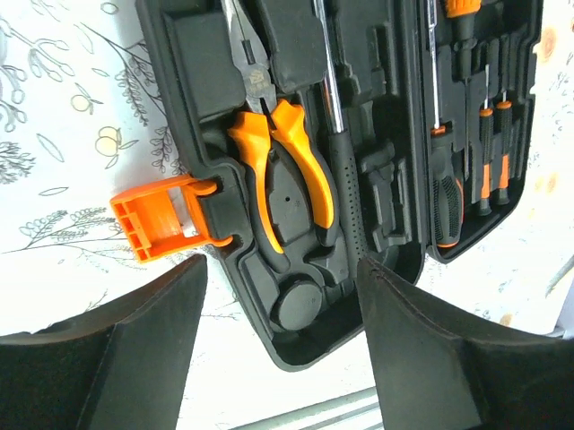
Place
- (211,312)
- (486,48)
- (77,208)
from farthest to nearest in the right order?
1. (486,48)
2. (211,312)
3. (77,208)

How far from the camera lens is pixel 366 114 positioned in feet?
0.703

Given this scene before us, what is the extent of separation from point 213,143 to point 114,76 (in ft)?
0.167

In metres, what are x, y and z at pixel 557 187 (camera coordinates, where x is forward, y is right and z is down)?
(0.464, 0.361, -0.043)

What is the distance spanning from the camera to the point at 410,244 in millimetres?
270

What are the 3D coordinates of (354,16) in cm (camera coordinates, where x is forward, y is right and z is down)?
(17.7, 3.4, -10.5)

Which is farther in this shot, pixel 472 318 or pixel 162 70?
pixel 162 70

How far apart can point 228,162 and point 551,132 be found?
428mm

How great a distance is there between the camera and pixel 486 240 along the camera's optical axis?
1.279 feet

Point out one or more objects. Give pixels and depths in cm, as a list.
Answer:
- orange latch [153,224]: 17.2 cm

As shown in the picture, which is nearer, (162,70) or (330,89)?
(162,70)

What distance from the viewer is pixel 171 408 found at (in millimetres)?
106

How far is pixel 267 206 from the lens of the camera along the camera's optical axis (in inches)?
7.31

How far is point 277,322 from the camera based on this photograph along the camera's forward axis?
0.217 metres

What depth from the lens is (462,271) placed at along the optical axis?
0.379m

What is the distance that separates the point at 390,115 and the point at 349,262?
99mm

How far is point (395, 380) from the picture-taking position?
0.326 feet

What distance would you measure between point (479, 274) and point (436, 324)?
37.7cm
